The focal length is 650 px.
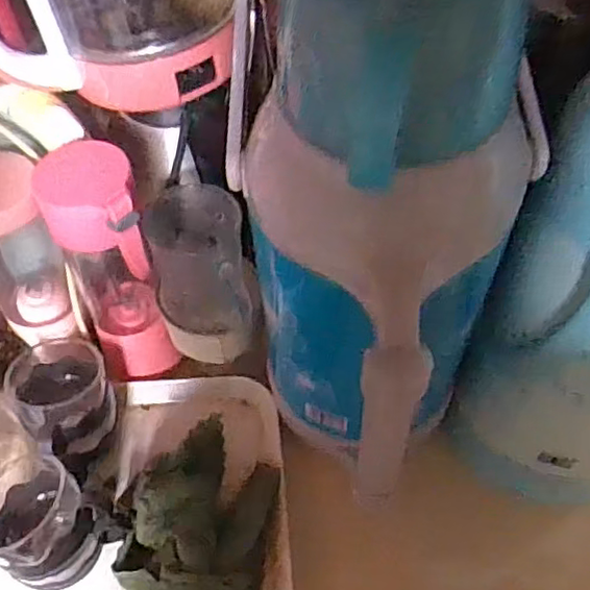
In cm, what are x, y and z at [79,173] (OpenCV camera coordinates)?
(-15.2, -8.5, 44.7)

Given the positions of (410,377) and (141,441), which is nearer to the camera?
(410,377)

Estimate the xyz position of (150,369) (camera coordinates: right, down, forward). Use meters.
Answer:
(-0.135, 0.070, 0.594)

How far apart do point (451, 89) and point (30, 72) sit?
316 millimetres

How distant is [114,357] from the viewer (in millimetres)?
577

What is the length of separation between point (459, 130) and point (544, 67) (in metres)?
0.230

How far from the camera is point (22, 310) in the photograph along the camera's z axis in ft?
1.836

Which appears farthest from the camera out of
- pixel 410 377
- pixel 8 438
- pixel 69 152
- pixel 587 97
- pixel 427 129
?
pixel 8 438

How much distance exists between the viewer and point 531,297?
1.362 ft

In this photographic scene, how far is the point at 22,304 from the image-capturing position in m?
0.559

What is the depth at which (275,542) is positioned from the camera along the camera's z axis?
20.05 inches

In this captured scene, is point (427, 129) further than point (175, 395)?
No

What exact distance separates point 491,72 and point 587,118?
0.333ft

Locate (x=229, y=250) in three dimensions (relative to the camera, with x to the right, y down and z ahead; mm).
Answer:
(-51, -34, 496)

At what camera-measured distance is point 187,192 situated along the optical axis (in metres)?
0.522

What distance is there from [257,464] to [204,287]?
0.158 metres

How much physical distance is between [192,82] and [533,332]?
0.982ft

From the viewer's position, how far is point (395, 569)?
738 mm

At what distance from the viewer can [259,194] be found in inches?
13.98

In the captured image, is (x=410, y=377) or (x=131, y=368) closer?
(x=410, y=377)

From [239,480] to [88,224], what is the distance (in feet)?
0.810

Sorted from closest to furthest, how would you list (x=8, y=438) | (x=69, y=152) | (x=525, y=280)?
(x=525, y=280) < (x=69, y=152) < (x=8, y=438)

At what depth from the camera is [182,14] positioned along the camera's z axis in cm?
50.0
